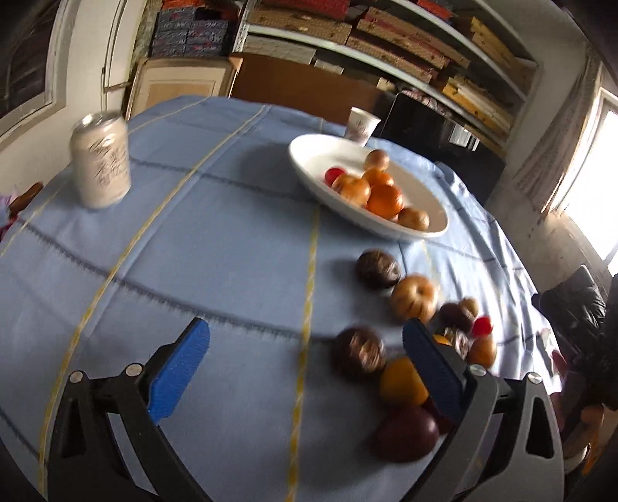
Report the depth value at the point at (287,168). [mm] Number only.
Answer:
324
Need depth of the blue-clothed bench at (216,247) from the camera. [mm] Number only.
Answer:
192
Depth to the point at (318,59), please. [mm] Number only.
Answer:
1006
What is the distance between the point at (167,366) and the blue-clothed bench at (216,247), measured point to point, in mm? Number only.
Answer:
136
Tell me the distance from the camera to the point at (140,99). [mm] Number only.
Answer:
901
From where this photo was taken, how far away is the point at (167,366), in mm? Number only.
Answer:
67
